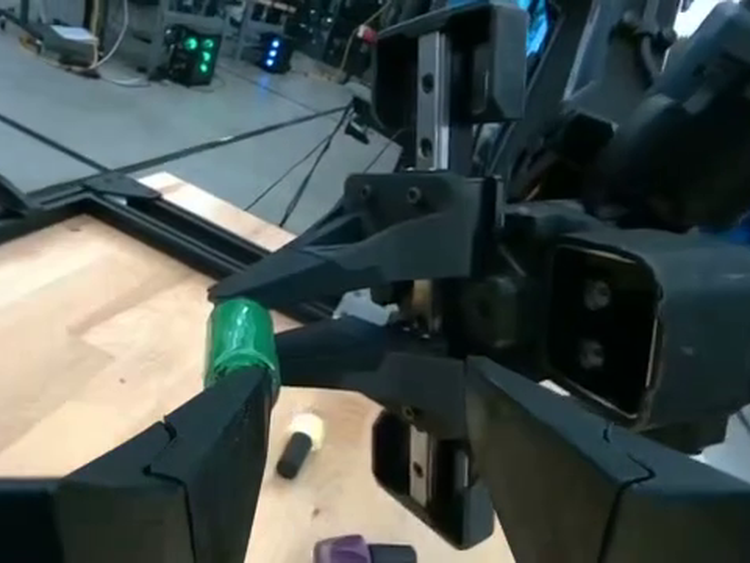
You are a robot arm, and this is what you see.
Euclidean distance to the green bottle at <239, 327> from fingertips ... 3 centimeters
